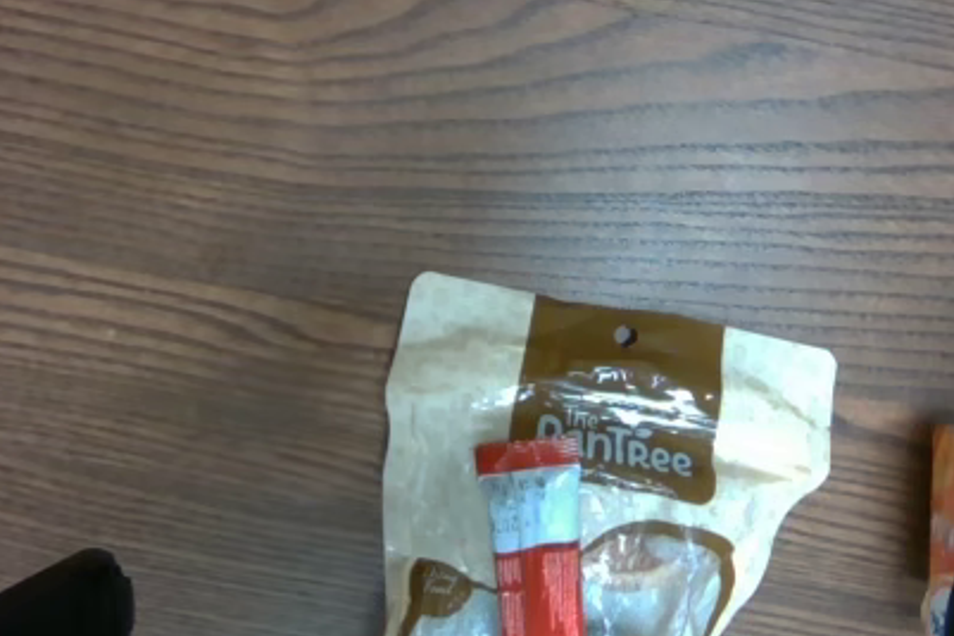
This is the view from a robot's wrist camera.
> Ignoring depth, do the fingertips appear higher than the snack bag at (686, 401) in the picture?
No.
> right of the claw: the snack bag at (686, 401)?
Yes
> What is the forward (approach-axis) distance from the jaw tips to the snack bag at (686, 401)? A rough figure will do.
15 cm along the approach axis.
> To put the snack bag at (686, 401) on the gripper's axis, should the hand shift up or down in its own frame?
Shift down.
